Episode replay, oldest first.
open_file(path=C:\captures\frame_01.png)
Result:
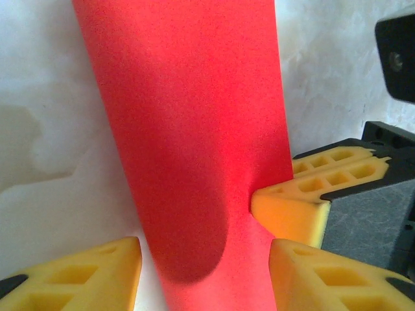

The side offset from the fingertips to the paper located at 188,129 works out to 7 millimetres to the left.
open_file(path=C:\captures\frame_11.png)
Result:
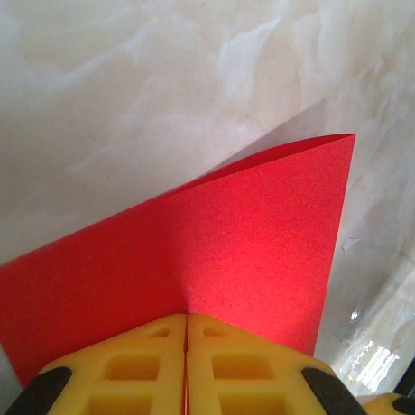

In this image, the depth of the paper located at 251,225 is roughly 97 millimetres.
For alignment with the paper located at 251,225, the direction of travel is right.
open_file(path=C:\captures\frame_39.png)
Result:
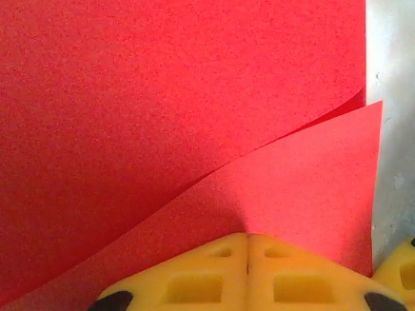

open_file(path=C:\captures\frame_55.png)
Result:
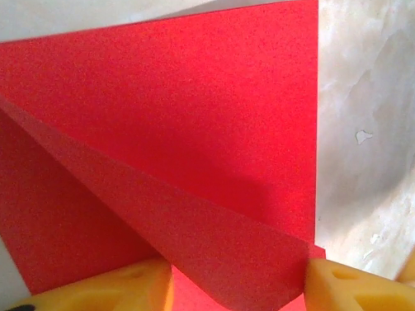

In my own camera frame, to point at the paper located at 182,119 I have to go up.
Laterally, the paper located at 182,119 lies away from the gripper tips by 14 millimetres to the left.
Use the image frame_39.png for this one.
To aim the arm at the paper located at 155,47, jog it 17 millimetres to the left and 53 millimetres up.
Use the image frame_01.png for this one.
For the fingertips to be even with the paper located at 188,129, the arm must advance 25 millimetres.
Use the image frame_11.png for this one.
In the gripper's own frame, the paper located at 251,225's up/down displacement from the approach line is 24 millimetres up.
